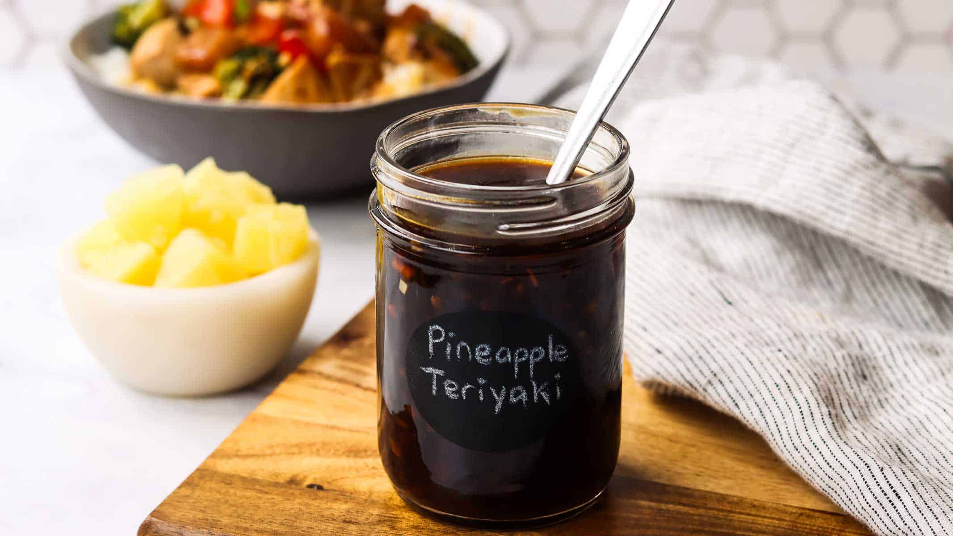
Let me know the length of the white bowl near column 189, row 324. (in mm) Leave out the unit.
Answer:
77
How long is the glass jar from one end to the other? (in mm) Leave out the unit.
Answer:
117
Jaw opening for the pineapple chunk near column 220, row 199? (in mm) Leave out the unit.
Answer:
29
